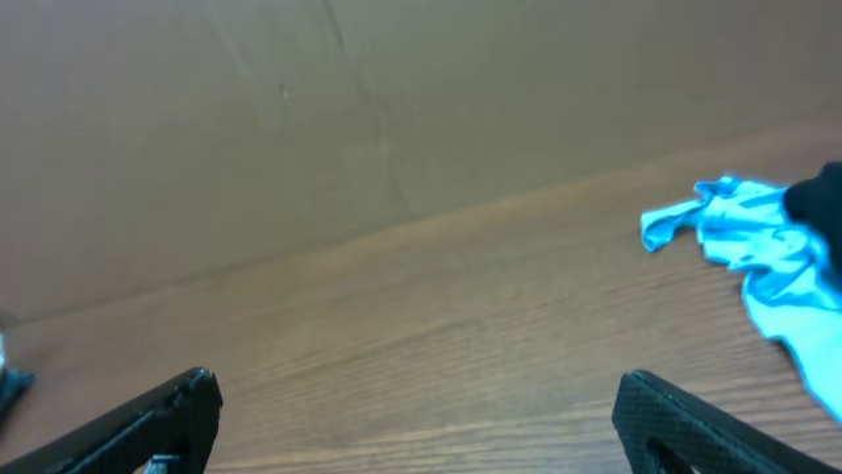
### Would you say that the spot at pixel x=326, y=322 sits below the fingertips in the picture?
No.

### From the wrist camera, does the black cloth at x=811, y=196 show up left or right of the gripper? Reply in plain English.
Looks like right.

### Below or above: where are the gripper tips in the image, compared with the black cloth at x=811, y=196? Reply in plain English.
In the image, the gripper tips are below the black cloth at x=811, y=196.

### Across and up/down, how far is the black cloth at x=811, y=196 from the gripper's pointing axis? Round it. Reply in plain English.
It's 32 centimetres right and 4 centimetres down in the gripper's frame.

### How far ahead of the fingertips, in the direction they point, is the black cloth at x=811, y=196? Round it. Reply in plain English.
The black cloth at x=811, y=196: 26 centimetres.

